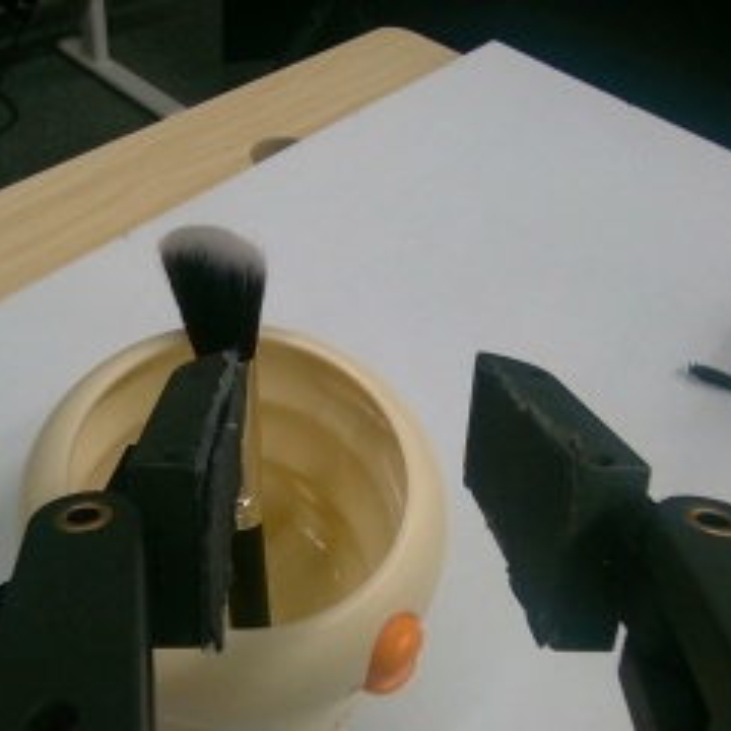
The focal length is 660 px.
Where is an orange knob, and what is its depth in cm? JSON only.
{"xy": [400, 644], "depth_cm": 13.7}
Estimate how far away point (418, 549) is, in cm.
14.8
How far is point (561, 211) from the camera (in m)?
0.412
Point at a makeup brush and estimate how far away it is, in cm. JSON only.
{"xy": [214, 266], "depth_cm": 15.7}
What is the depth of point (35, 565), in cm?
6.2
